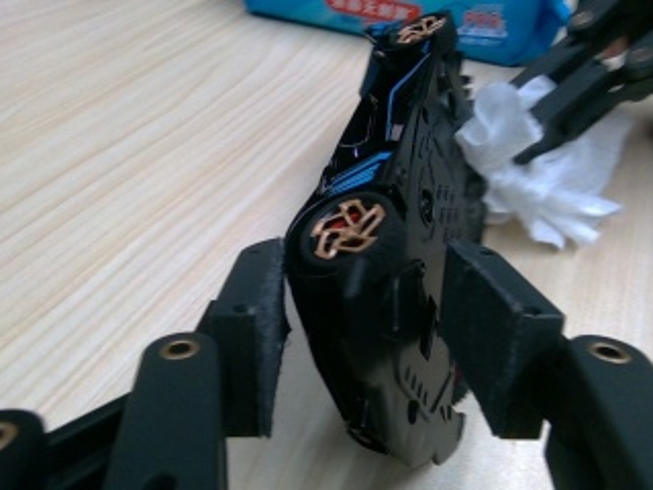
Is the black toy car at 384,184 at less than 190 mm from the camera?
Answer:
Yes.
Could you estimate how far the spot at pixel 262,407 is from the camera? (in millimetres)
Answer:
It's about 73 mm away.
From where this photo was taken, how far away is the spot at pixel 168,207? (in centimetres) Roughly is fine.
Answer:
Looks like 18 cm.
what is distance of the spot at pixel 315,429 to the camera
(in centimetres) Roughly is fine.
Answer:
13 cm or so.
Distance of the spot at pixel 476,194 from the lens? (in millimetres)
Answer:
Roughly 150 mm from the viewpoint.
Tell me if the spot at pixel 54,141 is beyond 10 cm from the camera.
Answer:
Yes.
